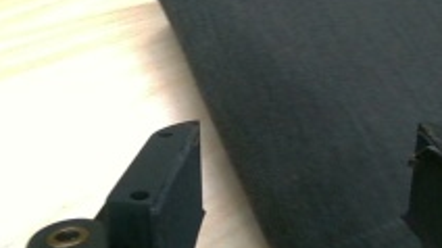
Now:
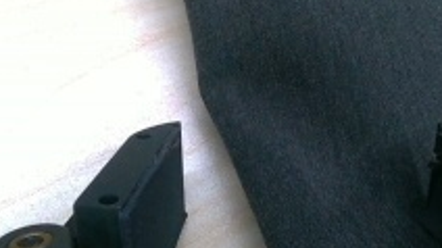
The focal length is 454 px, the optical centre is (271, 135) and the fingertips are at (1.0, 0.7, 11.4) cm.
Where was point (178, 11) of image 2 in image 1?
[176, 68]
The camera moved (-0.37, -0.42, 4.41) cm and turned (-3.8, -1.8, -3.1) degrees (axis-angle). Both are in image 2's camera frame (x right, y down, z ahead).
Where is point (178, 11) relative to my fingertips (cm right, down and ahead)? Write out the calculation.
Match in image 1: (176, 68)
Lens distortion: small
With the camera's turn undone = (176, 68) rotated by (3.8, 1.8, 3.1) degrees = (194, 33)
Parallax in y = 33 - 11 = 22 px
Pixels from centre = 33 - 135 = -102 px
Depth = (focal length * move down - pixels from centre * move ahead) / parallax = (454 * (-0.42) - (-102) * 4.41) / 22 = (-190.68 - (-449.82)) / 22 = 259.14 / 22 = 11.8 cm
Right of the camera = (x - centre x) * depth / focal length = (178 - 271) * 11.8 / 454 = -2.4 cm
Down from the camera = (y - centre y) * depth / focal length = (11 - 135) * 11.8 / 454 = -3.2 cm
From the fingertips = (right, down, depth) - fingertips = (-2.4, -3.2, 11.8) - (1.0, 0.7, 11.4) = (-3.4, -3.9, 0.4) cm
Would the fingertips close on that exact spot? no
